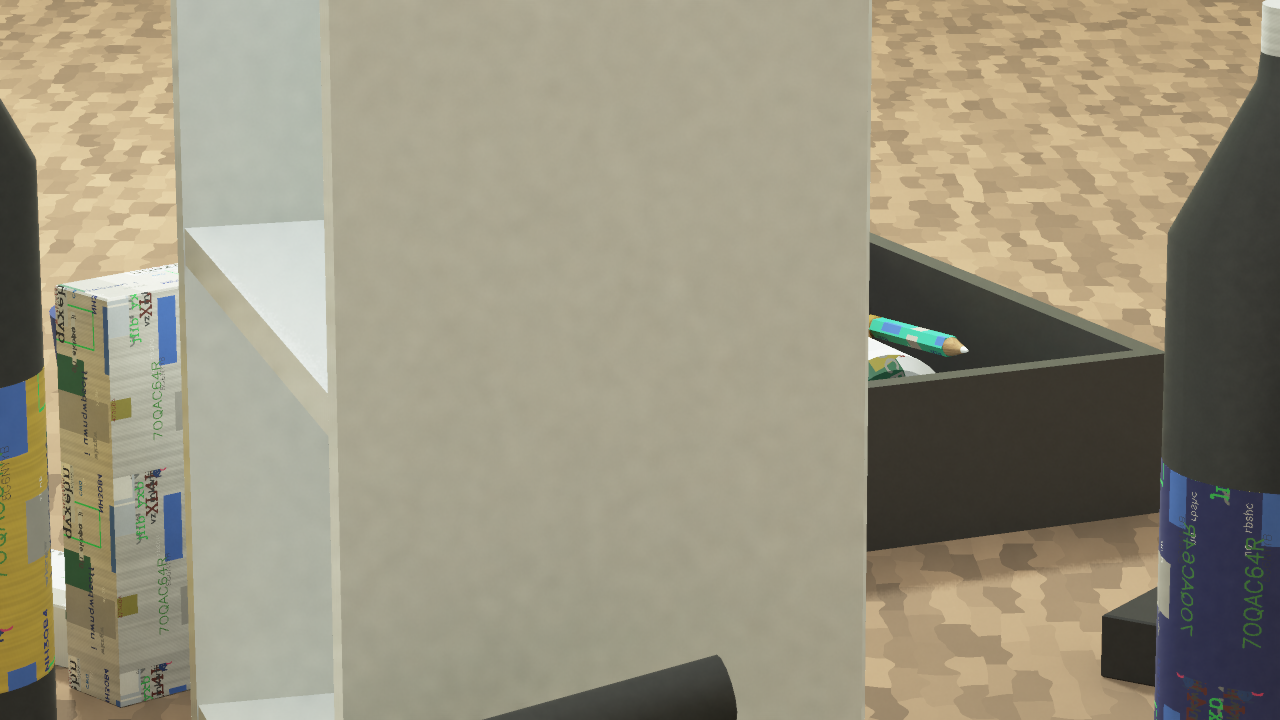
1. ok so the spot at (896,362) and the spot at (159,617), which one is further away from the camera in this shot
the spot at (896,362)
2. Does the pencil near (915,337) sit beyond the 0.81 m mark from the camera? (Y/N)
Y
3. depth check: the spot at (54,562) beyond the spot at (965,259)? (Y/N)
N
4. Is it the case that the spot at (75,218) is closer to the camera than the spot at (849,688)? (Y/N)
N
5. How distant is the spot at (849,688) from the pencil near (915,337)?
0.65 m
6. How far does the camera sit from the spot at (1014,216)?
2.59 m
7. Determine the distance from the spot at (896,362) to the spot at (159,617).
0.42 m
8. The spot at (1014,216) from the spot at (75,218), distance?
0.57 m
